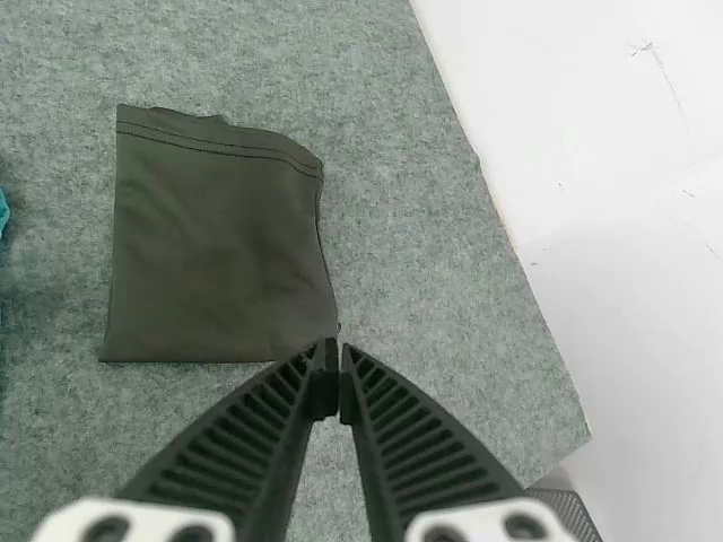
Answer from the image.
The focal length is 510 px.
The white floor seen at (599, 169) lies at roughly forty-three centimetres from the camera.
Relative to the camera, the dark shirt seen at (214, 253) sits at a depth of thirty-four centimetres.
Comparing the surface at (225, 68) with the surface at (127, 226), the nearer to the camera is the surface at (127, 226).
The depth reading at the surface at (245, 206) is thirty-six centimetres.
